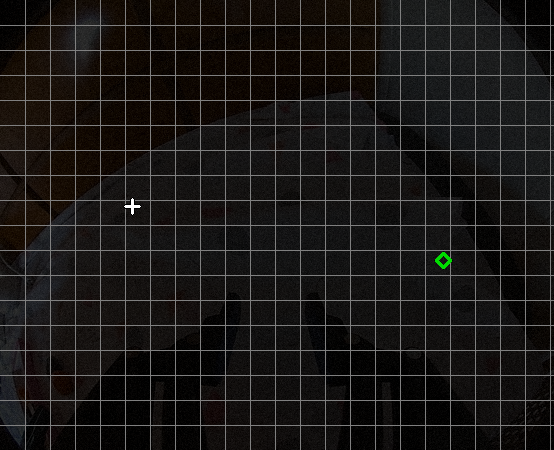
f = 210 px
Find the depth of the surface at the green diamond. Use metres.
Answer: 0.145 meters.
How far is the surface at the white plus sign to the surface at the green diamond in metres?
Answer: 0.364 meters.
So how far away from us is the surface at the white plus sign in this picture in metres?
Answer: 0.243 meters.
